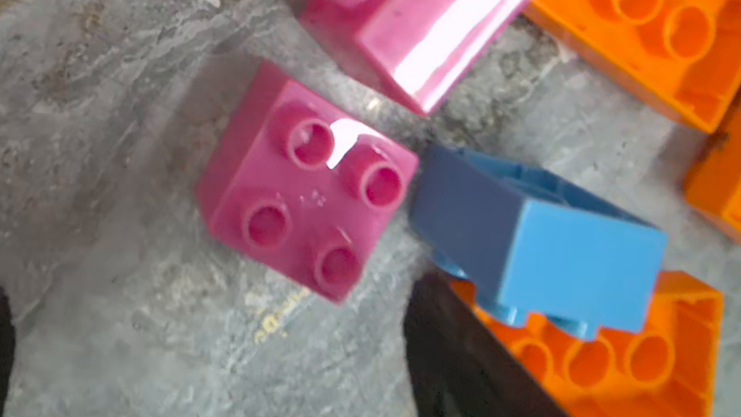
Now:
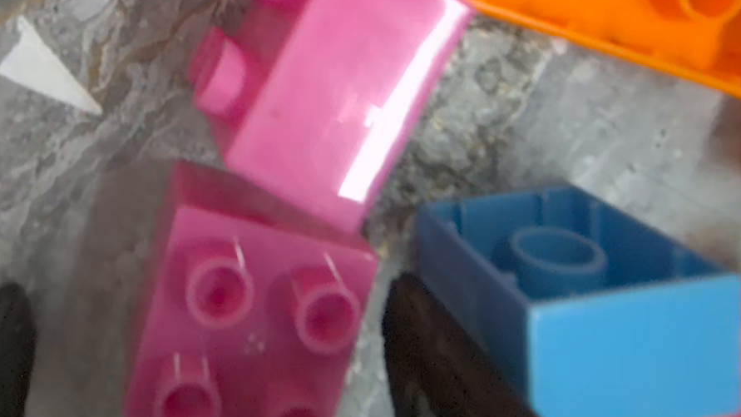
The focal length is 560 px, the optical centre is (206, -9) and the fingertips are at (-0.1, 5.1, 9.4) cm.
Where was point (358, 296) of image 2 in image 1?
[402, 178]
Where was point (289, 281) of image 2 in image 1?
[360, 152]
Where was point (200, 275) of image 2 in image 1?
[300, 127]
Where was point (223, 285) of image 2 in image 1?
[312, 140]
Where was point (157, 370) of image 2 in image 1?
[245, 196]
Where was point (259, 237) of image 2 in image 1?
[340, 117]
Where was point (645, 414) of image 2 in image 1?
[583, 305]
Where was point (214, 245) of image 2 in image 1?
[311, 111]
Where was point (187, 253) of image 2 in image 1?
[290, 112]
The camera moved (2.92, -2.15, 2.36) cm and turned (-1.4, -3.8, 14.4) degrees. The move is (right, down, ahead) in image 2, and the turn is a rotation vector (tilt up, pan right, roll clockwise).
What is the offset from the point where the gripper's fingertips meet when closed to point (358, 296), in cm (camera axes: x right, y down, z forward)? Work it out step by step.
Match in image 1: (402, 178)
Lens distortion: small
With the camera's turn undone = (402, 178) rotated by (1.4, 3.8, -14.4) degrees = (483, 108)
Parallax in y = 108 - 296 = -188 px
Pixels from centre = 108 - (-9) = 117 px
Depth = (focal length * move down - pixels from centre * move ahead) / parallax = (560 * (-2.15) - 117 * 2.36) / (-188) = (-1204 - 276.12) / (-188) = -1480.12 / (-188) = 7.9 cm
Right of the camera ≈ 2.1 cm
Down from the camera ≈ 4.0 cm
Offset = (right, down, depth) - fingertips = (2.1, 4.0, 7.9) - (-0.1, 5.1, 9.4) = (2.2, -1.1, -1.5) cm
Would the fingertips close on that exact spot? maybe
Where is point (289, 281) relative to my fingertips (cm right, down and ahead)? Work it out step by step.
Match in image 1: (360, 152)
Lens distortion: small
With the camera's turn undone = (360, 152) rotated by (1.4, 3.8, -14.4) degrees = (434, 92)
Parallax in y = 92 - 281 = -189 px
Pixels from centre = 92 - (-9) = 101 px
Depth = (focal length * move down - pixels from centre * move ahead) / parallax = (560 * (-2.15) - 101 * 2.36) / (-189) = (-1204 - 238.36) / (-189) = -1442.36 / (-189) = 7.6 cm
Right of the camera ≈ 1.1 cm
Down from the camera ≈ 3.7 cm
Offset = (right, down, depth) - fingertips = (1.1, 3.7, 7.6) - (-0.1, 5.1, 9.4) = (1.2, -1.4, -1.8) cm
Would the fingertips close on that exact spot? no
